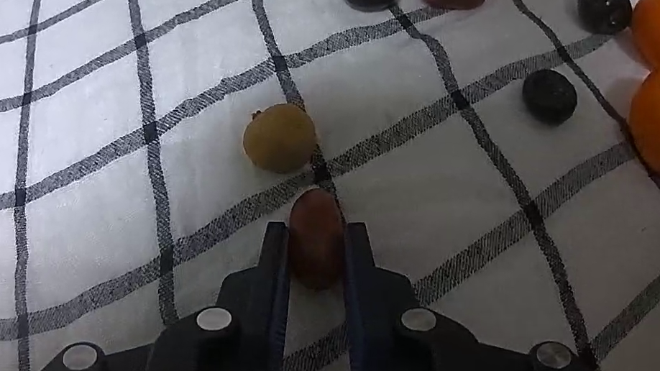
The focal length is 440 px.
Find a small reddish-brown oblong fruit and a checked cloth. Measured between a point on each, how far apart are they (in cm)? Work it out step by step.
Small reddish-brown oblong fruit: pixel (315, 239), depth: about 11.7 cm
Checked cloth: pixel (31, 103), depth: about 17.3 cm
Offset in the image plane: about 13.6 cm
Depth offset = 17.3 - 11.7 = 5.6 cm
Distance = sqrt(offset in the image plane^2 + depth offset^2) = sqrt(13.6^2 + 5.6^2) = 14.7 cm
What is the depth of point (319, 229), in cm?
11.8
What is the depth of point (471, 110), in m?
0.158
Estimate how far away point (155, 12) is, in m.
0.202
